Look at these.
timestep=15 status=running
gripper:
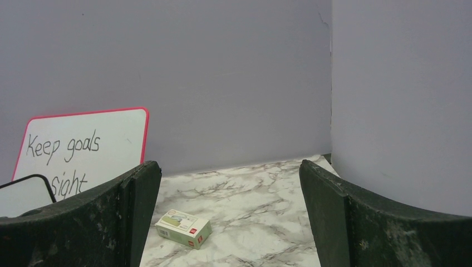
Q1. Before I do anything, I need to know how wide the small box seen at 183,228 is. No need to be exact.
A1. Roughly 0.06 m.

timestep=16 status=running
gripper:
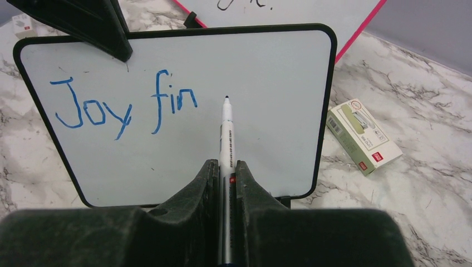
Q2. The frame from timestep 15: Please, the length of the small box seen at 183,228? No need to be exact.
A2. Roughly 0.12 m.

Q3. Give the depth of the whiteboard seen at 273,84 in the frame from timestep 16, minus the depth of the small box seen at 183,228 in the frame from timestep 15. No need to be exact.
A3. -0.26 m.

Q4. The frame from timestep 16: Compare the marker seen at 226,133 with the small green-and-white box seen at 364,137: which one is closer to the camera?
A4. The marker.

